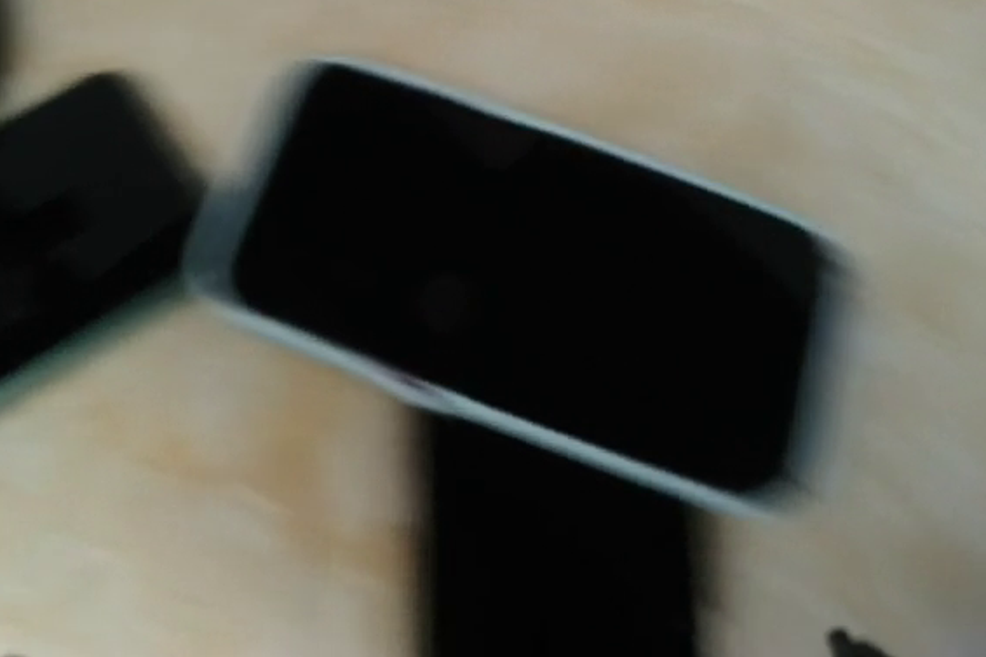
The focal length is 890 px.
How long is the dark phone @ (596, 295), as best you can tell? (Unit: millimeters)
138
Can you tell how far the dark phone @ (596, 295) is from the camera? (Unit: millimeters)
208
